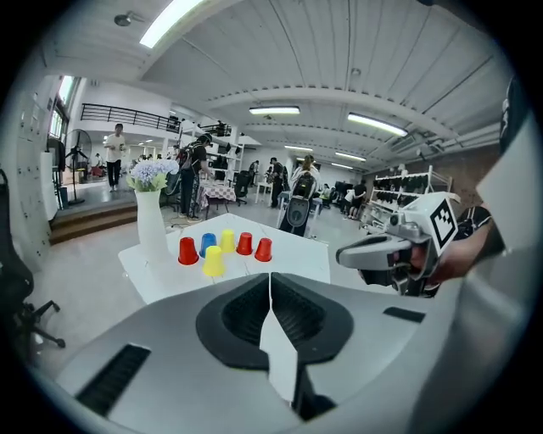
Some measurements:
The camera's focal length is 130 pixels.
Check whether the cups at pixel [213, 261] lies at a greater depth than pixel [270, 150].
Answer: no
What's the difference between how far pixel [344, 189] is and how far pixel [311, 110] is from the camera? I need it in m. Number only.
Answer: 1.77
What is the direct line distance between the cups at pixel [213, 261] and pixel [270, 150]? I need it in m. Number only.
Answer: 5.29
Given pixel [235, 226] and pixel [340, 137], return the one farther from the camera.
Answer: pixel [340, 137]
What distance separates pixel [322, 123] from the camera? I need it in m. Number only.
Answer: 3.07
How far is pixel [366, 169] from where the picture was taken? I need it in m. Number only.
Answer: 4.43
